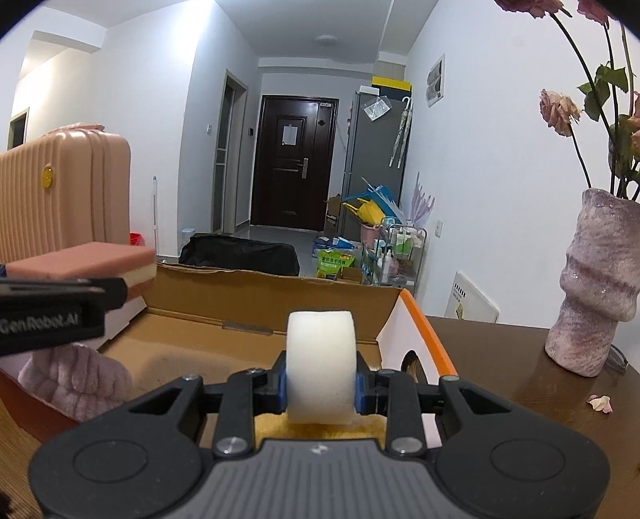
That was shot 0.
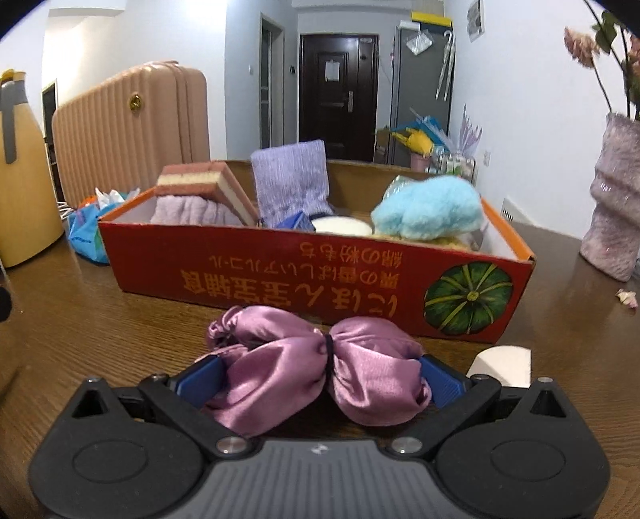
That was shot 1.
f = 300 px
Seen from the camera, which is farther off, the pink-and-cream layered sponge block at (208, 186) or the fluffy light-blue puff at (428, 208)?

The pink-and-cream layered sponge block.

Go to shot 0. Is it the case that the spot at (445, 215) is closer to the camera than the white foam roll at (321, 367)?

No.

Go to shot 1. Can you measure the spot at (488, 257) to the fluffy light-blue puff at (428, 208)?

2.0 inches.

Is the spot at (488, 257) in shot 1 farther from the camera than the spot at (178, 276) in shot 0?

No.

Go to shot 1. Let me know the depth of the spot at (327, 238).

6.4 inches.

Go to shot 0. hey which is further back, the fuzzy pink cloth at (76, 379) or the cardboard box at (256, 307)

The cardboard box.

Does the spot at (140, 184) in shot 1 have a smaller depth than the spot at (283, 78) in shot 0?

Yes.

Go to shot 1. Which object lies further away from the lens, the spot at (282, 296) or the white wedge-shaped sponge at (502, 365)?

The spot at (282, 296).

